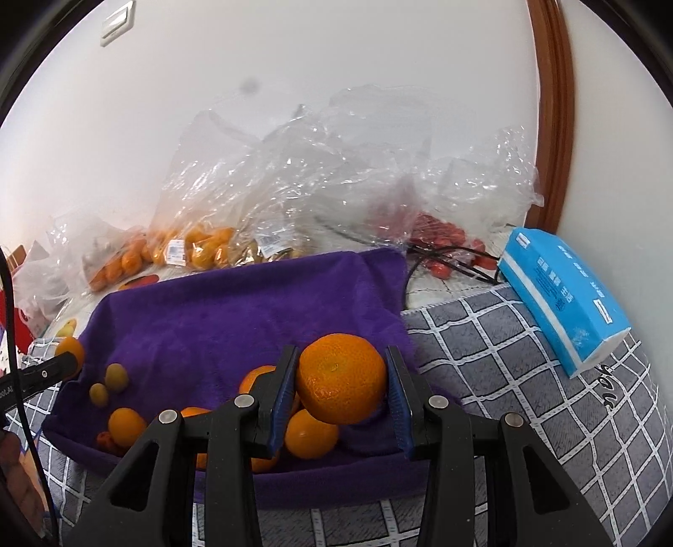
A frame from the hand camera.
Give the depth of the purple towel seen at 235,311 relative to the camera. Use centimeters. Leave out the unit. 24.8
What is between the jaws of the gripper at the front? An orange citrus fruit
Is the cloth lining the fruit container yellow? No, it is purple.
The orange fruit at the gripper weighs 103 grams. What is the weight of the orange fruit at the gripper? 103 grams
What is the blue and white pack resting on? The blue and white pack is resting on the grey checked cloth.
